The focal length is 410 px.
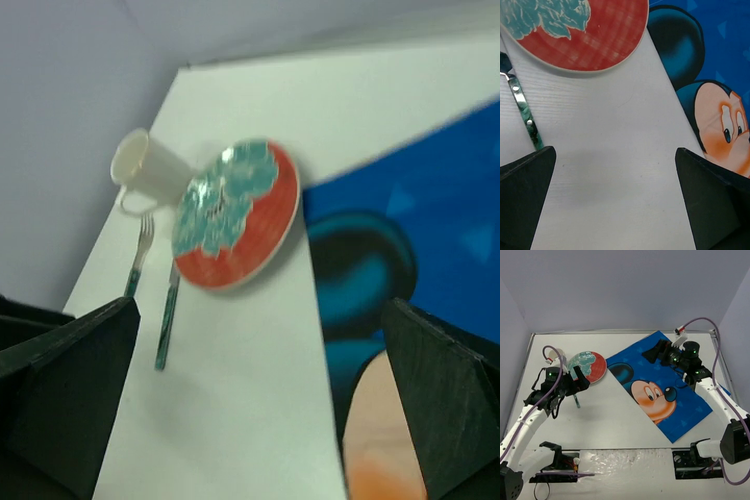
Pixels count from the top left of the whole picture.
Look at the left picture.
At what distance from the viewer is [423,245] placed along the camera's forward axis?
35.9cm

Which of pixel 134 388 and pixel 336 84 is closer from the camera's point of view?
pixel 336 84

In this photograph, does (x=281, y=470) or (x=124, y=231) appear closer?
(x=281, y=470)

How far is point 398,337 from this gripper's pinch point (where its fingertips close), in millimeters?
49

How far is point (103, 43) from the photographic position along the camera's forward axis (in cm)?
74.5

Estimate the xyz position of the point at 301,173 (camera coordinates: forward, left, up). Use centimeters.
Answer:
(48.1, -6.1, 9.0)

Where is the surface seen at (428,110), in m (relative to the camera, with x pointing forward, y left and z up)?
(0.398, -0.176, 0.138)

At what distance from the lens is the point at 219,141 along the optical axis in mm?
605

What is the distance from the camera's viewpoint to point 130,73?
0.790 meters

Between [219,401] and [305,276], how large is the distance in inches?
6.66

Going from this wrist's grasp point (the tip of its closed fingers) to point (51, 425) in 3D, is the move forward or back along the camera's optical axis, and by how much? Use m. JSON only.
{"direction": "back", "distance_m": 0.058}

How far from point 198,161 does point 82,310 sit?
1.090 feet

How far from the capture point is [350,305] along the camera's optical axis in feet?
1.272

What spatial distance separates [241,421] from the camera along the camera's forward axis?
0.428 meters

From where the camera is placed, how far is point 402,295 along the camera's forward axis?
0.358 metres

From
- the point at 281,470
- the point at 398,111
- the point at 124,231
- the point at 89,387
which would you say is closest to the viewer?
the point at 89,387

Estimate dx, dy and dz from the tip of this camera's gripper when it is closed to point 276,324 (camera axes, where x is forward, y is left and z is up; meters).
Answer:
(0.288, -0.025, -0.059)

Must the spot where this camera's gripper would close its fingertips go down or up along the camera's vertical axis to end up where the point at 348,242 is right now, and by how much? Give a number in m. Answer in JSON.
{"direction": "up", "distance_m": 0.027}

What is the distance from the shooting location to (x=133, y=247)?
2.185 ft

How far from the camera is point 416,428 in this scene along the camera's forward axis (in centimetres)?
11.4

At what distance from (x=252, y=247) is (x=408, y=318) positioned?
0.350 m

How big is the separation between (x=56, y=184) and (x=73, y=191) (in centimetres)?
3.2

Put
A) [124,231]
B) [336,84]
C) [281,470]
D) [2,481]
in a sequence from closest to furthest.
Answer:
[2,481] → [281,470] → [336,84] → [124,231]

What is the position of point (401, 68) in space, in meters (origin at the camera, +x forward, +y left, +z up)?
(0.434, -0.163, 0.195)

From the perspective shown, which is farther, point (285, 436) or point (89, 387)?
point (285, 436)

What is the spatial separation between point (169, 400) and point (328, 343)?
0.229m
